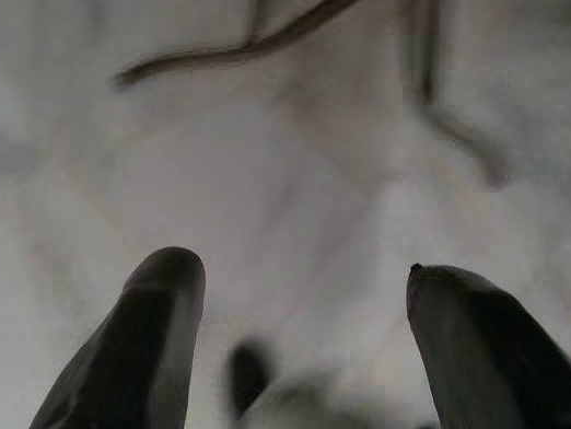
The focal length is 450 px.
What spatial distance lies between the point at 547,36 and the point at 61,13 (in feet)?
3.073

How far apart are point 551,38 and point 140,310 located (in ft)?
3.522

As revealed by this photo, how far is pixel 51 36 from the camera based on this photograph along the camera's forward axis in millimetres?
790

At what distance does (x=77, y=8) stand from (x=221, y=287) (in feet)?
1.941

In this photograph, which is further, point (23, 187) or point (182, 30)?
point (182, 30)

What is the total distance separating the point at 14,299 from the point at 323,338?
432 millimetres

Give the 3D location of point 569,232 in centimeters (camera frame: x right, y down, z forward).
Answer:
(52.1, 3.4, 83.6)

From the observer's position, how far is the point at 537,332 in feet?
0.229

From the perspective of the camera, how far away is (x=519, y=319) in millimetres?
72

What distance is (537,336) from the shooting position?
0.069 m

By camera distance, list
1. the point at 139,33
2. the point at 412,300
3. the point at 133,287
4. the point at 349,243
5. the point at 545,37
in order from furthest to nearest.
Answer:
the point at 545,37
the point at 139,33
the point at 349,243
the point at 412,300
the point at 133,287

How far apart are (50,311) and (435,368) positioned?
0.618m

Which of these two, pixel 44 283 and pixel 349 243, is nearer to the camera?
pixel 44 283

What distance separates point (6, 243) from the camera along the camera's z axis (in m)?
0.594

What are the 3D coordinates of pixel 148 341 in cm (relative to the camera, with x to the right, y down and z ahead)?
(-2.0, 1.9, 6.3)

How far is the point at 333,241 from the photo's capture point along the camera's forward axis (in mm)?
688

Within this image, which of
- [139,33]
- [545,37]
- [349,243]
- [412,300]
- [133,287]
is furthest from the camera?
[545,37]

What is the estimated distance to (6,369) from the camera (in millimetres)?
564

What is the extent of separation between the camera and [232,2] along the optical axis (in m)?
0.833

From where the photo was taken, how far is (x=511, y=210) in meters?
0.816

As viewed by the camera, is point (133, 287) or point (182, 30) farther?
point (182, 30)

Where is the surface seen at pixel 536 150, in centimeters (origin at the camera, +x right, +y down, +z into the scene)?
(47.7, -12.1, 86.8)

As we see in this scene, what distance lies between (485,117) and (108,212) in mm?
694
